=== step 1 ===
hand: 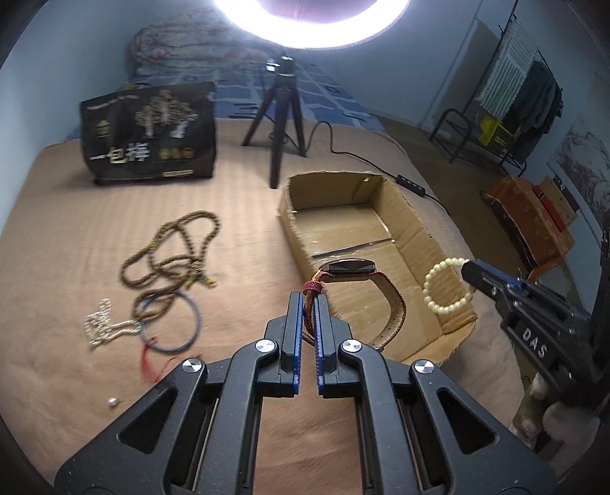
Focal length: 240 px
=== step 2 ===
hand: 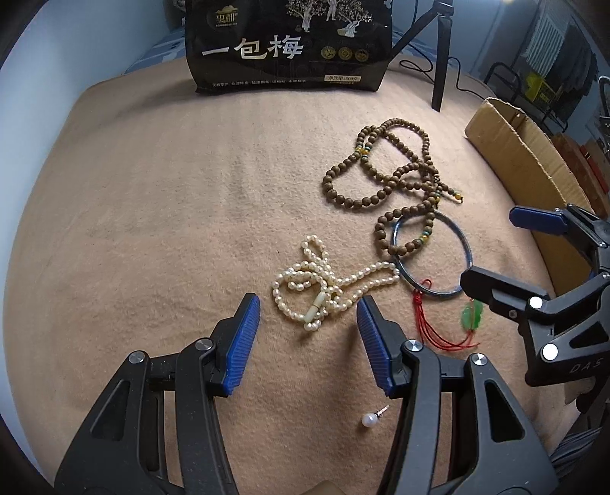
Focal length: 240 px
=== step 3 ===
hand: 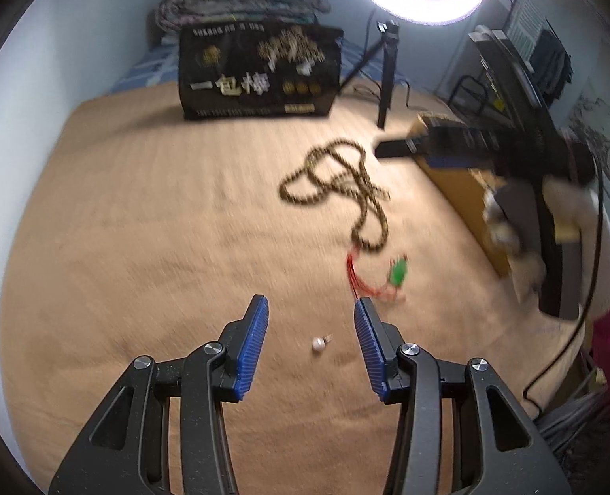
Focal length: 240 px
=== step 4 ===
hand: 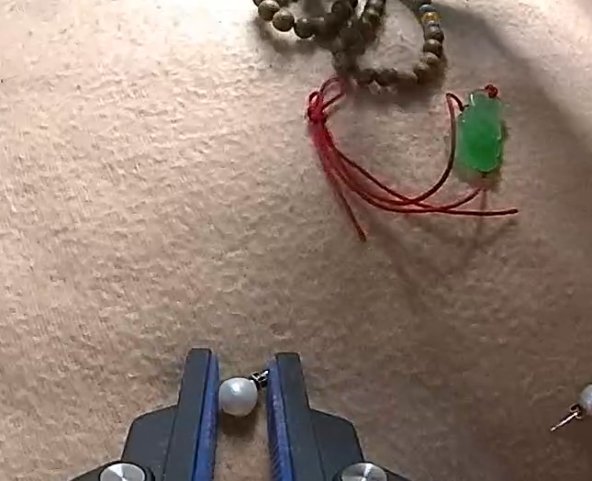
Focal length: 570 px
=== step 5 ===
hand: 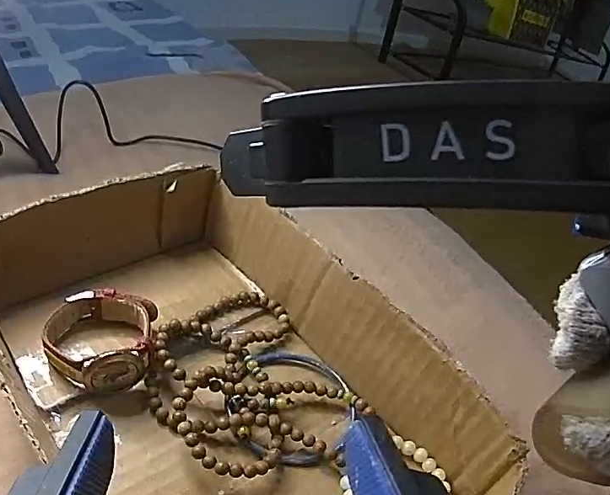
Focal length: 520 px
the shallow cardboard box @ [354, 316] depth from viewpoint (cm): 28.4
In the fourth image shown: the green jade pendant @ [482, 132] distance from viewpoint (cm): 16.1
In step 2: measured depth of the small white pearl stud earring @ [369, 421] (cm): 9.8
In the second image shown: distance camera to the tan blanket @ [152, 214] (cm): 14.7
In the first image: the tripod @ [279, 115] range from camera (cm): 31.6
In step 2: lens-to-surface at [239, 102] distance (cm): 21.6
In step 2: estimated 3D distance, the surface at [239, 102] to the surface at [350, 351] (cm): 25.2
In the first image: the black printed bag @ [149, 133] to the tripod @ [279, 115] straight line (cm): 20.1
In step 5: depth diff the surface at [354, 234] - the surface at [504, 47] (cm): -203.8
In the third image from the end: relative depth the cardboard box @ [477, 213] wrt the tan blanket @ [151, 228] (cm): 5.2
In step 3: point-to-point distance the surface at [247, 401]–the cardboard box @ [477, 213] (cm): 32.0
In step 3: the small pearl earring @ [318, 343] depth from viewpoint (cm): 17.5
